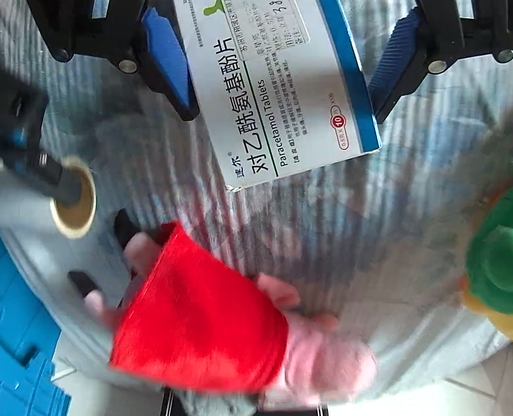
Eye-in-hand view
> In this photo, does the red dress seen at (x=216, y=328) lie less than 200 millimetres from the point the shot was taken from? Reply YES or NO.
YES
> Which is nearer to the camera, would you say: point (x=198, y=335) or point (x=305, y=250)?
point (x=198, y=335)
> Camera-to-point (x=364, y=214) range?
136 millimetres
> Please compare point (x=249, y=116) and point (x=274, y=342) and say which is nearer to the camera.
point (x=249, y=116)
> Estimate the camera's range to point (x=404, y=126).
108 millimetres
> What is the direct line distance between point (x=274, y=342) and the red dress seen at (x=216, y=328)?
44 millimetres
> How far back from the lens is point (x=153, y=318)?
112 millimetres
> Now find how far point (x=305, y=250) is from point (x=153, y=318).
93 millimetres
